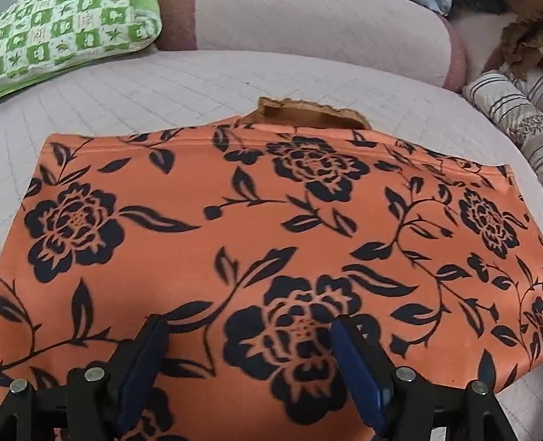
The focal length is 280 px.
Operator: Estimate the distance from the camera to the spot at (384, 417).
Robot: ~5.9 centimetres.
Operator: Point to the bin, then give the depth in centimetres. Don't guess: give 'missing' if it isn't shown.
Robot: missing
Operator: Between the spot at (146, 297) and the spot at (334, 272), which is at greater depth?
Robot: The spot at (334, 272).
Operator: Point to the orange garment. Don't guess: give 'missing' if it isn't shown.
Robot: (276, 252)
